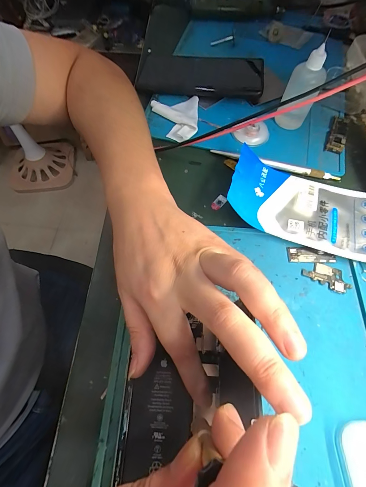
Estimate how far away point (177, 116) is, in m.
0.299
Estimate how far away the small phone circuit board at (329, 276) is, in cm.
22.3
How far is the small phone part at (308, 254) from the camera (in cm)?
23.2
